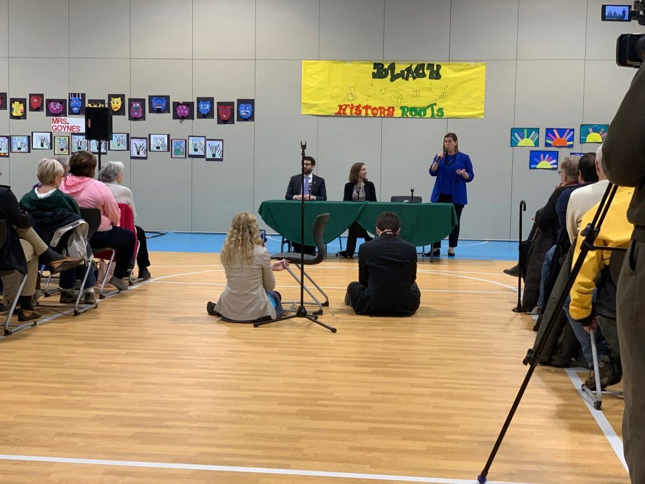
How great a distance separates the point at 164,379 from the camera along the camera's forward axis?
14.3ft

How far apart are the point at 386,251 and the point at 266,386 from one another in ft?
7.48

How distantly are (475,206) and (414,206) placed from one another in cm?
372

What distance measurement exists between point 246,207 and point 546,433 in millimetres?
10670

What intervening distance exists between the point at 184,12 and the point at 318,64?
2.70 meters

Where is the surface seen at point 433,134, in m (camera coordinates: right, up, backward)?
(2.00, 1.94, -13.26)

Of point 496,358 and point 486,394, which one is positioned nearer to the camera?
point 486,394

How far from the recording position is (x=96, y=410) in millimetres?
3738

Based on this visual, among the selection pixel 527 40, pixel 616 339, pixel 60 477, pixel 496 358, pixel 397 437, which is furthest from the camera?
pixel 527 40

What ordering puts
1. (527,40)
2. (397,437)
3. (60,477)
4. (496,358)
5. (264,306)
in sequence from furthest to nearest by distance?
(527,40) > (264,306) > (496,358) > (397,437) > (60,477)

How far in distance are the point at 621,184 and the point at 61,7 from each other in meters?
13.8

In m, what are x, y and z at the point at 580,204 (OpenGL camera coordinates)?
(1.58, 0.23, -4.50)

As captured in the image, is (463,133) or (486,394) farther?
(463,133)

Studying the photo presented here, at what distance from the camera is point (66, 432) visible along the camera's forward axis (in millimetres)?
3410

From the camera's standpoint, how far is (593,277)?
143 inches

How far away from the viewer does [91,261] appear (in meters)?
6.55

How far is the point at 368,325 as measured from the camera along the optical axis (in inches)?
240

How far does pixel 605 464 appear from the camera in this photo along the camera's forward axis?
311 centimetres

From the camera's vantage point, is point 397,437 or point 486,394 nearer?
point 397,437

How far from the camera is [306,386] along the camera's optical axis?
425 centimetres

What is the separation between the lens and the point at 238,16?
530 inches

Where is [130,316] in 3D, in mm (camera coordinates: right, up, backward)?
(-1656, -643, -6320)

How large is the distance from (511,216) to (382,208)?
4.19 m
